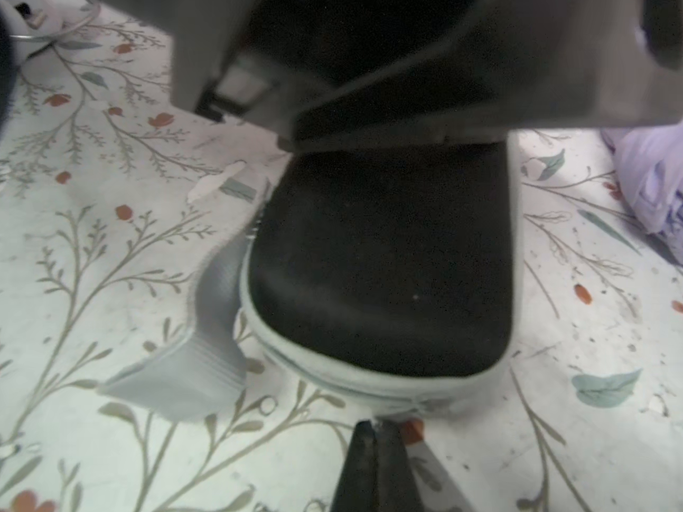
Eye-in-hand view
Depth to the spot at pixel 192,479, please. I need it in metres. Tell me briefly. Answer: Around 0.100 meters.
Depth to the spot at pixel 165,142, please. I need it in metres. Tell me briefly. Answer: Around 0.179 meters.
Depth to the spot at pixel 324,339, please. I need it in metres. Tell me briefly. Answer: Around 0.091 meters.
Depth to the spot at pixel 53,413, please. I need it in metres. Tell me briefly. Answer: Around 0.110 meters.
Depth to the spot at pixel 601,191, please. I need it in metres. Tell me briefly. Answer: Around 0.161 meters.
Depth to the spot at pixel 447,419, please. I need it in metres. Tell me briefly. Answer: Around 0.106 meters.
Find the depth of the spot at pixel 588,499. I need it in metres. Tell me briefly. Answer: The depth is 0.093 meters.
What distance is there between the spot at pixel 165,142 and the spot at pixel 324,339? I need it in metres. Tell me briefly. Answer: 0.139 meters
